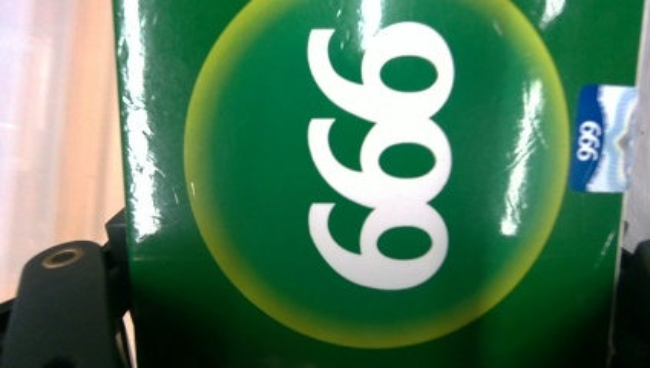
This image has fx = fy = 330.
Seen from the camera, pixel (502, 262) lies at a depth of 6.4 centimeters.
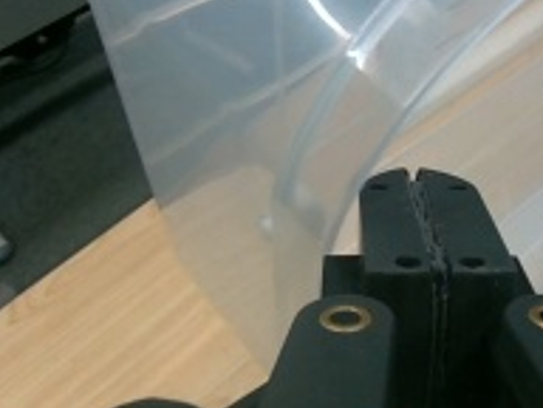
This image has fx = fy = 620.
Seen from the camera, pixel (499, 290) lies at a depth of 8.2 centimeters.
